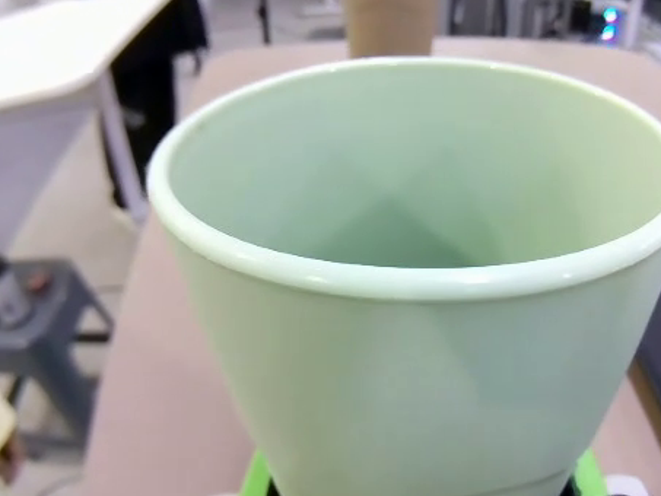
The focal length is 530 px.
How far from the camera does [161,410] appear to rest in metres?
0.251

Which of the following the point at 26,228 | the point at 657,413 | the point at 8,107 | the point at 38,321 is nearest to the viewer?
the point at 657,413

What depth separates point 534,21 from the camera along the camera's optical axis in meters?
2.007

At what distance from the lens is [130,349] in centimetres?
28.3

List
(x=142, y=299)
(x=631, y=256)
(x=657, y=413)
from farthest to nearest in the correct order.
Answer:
(x=142, y=299) > (x=657, y=413) > (x=631, y=256)

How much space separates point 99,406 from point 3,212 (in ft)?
6.915

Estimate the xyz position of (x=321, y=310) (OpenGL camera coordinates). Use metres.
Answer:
(-0.001, -0.006, -0.052)

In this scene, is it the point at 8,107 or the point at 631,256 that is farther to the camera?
the point at 8,107

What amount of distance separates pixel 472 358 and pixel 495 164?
7.0 cm

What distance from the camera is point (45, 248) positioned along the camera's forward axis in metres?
1.748

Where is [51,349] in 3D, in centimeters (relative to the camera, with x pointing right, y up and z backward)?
(-53.9, -18.8, -91.8)

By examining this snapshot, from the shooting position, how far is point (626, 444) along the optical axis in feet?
0.713

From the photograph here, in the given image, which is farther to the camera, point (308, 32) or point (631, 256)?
point (308, 32)

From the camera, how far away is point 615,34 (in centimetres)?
234.9

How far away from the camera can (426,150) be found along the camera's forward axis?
116 millimetres

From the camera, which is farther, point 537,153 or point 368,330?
point 537,153

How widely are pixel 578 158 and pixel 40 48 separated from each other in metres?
0.960

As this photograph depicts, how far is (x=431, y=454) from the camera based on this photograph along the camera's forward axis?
6.3 cm

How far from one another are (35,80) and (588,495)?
81.8 cm

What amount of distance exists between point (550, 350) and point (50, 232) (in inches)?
81.44

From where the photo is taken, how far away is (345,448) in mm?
67

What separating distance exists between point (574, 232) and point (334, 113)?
0.056m

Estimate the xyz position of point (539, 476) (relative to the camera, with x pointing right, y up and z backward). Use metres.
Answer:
(0.031, -0.035, -0.072)
